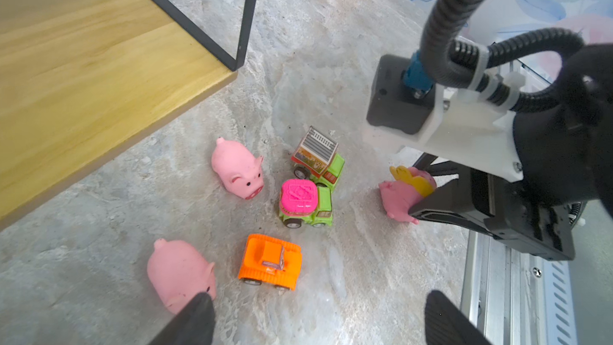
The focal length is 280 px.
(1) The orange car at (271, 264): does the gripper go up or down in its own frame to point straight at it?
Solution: down
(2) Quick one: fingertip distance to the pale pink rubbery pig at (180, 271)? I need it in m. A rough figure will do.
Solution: approximately 0.12 m
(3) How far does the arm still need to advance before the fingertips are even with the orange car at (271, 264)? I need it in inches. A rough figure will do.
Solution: approximately 3 in
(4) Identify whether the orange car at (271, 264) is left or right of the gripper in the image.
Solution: left
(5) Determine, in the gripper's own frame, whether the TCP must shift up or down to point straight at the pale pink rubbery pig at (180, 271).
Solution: down
